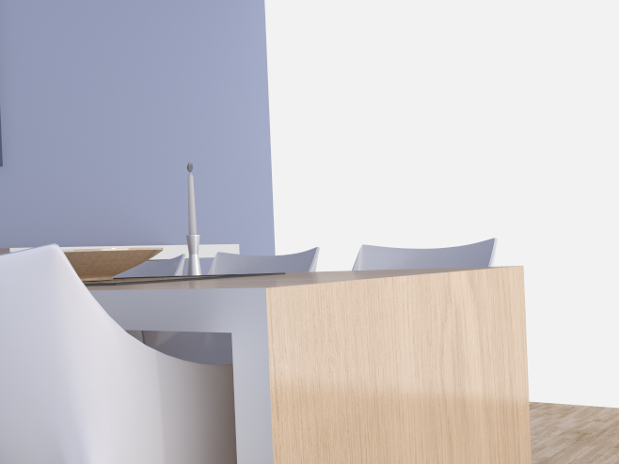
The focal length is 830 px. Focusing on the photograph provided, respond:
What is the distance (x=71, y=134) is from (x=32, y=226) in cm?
49

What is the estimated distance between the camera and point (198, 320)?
1279 millimetres

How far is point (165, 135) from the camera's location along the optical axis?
4341 mm

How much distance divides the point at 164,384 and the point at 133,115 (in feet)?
10.2

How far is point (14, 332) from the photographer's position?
1130 mm

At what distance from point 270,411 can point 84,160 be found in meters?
2.94

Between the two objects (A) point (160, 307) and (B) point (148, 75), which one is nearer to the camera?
(A) point (160, 307)

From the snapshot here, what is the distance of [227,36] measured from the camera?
15.7ft

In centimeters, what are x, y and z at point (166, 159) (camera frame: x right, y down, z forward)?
(-74, -38, 434)

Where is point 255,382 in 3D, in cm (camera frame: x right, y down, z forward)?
(-8, 22, 121)

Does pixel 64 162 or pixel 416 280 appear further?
pixel 64 162

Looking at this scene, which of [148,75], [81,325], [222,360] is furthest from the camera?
[148,75]

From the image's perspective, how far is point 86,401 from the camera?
3.73ft

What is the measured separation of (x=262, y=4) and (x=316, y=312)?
13.4 ft

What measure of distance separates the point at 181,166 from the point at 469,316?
2901 mm

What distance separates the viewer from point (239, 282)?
156 cm

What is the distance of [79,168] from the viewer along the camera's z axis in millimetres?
3871

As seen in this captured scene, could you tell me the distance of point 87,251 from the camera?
79.2 inches

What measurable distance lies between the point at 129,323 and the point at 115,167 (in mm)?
2799

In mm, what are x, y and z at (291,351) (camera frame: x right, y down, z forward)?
(-28, 180, 1244)

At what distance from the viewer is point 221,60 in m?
4.74

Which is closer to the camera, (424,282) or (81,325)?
(81,325)

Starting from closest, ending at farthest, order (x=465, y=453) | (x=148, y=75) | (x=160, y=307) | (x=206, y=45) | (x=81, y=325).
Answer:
(x=81, y=325)
(x=160, y=307)
(x=465, y=453)
(x=148, y=75)
(x=206, y=45)
